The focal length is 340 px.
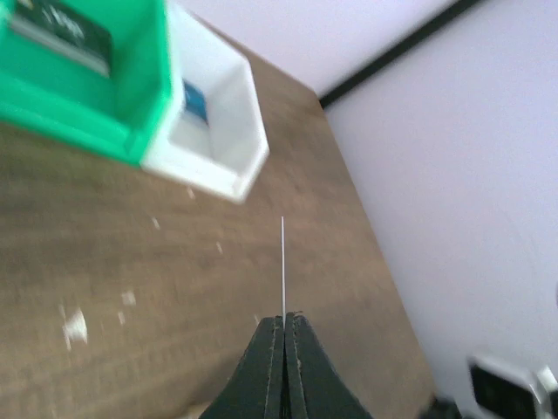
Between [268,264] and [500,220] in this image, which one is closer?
[268,264]

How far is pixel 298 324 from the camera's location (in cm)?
8.5

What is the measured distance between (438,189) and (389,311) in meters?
0.282

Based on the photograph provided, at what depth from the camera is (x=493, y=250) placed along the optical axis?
65.6 cm

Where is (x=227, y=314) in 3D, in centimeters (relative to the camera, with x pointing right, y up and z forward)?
(-5.4, -9.9, 33.2)

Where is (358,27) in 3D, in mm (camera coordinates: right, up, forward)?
(157, 380, 697)

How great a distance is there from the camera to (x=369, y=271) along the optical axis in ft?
2.074

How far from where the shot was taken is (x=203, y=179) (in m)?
0.339

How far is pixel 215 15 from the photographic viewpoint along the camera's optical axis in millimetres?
565

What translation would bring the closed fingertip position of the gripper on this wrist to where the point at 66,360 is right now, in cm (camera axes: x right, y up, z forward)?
(-13.8, -6.0, 12.0)

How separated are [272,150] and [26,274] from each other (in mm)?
388

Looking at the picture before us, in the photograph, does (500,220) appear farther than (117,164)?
Yes

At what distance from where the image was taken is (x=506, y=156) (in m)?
0.655

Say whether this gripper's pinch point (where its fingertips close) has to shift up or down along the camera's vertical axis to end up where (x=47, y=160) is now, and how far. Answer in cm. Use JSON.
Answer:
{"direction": "up", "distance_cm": 7.5}

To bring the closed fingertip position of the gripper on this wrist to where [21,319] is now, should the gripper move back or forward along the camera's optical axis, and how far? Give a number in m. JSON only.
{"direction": "forward", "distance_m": 0.111}

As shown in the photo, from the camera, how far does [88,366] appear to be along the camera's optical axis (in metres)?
0.223

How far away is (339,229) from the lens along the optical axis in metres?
0.613

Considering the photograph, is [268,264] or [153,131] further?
[268,264]

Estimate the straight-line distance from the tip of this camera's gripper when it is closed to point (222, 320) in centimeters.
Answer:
24.7

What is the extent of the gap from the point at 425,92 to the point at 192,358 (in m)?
0.726

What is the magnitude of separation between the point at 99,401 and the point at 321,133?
64.4 centimetres

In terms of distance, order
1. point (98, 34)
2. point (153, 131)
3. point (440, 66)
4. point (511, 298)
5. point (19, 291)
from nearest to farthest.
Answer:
point (19, 291), point (153, 131), point (98, 34), point (511, 298), point (440, 66)

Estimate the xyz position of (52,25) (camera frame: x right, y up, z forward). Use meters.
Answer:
(-0.205, 0.166, 0.301)

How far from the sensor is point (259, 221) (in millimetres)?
439

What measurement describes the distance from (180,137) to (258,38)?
36.3 centimetres

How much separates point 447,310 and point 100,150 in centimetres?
68.8

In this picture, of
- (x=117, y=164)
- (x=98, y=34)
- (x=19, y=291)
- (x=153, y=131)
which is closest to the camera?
(x=19, y=291)
